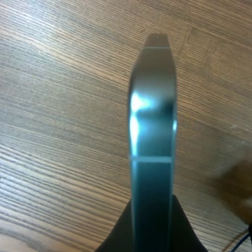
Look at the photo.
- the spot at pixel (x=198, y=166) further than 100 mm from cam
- yes
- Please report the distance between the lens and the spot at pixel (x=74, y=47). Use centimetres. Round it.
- 28 cm
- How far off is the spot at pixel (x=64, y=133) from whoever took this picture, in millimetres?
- 300 mm
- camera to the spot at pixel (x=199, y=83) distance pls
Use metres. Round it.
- 0.28 m
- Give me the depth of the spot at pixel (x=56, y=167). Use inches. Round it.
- 12 in
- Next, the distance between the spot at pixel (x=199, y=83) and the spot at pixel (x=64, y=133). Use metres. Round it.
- 0.18 m
